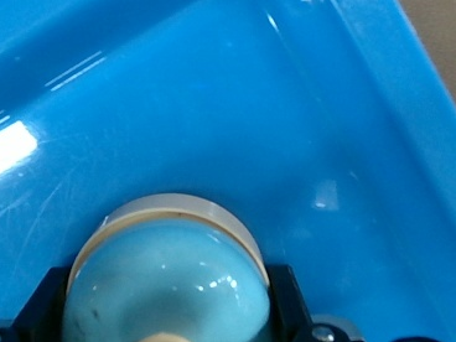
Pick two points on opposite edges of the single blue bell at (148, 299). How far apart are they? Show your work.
Real size ≈ 5.4 cm
Edges: (66, 299), (269, 299)
Size in pixels = 269 - 66 = 203 px
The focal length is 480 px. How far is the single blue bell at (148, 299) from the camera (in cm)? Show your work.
Distance = focal length * real size / size in pixels = 480 * 5.4 / 203 = 12.8 cm
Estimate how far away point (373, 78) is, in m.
0.118
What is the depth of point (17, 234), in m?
0.153
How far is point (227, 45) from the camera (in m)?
0.145
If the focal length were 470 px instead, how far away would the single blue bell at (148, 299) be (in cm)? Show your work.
Distance = focal length * real size / size in pixels = 470 * 5.4 / 203 = 12.5 cm
